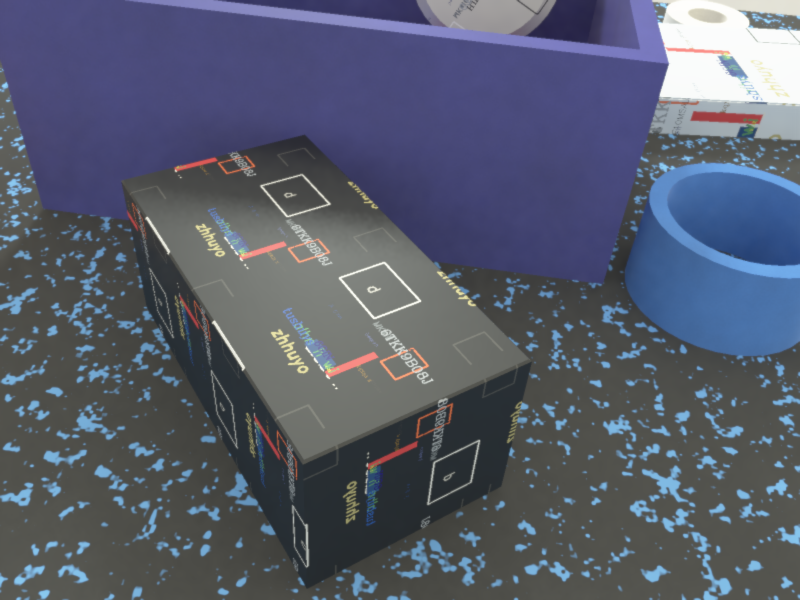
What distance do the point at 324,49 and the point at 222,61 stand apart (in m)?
0.048

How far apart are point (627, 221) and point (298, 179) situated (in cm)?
20.9

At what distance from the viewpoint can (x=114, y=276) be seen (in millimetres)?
389

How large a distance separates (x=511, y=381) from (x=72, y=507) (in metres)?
0.167

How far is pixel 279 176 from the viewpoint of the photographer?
1.098 ft

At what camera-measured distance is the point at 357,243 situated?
303 mm

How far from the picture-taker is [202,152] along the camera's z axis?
38.9 centimetres

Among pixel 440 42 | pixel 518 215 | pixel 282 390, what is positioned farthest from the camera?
pixel 518 215

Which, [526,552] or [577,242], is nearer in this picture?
[526,552]

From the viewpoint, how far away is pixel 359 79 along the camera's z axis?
35.2 centimetres

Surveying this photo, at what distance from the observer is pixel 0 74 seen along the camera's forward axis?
53.7 centimetres

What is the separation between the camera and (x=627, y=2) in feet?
1.265

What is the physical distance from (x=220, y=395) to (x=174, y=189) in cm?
8.9

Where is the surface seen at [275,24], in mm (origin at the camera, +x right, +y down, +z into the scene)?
(-54, -119, 341)

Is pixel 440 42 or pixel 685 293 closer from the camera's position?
pixel 440 42

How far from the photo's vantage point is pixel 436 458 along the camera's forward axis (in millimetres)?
267

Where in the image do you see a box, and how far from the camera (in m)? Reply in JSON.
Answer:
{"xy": [324, 349], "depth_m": 0.260}

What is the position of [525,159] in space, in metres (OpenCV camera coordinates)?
(0.058, -0.065, 0.367)
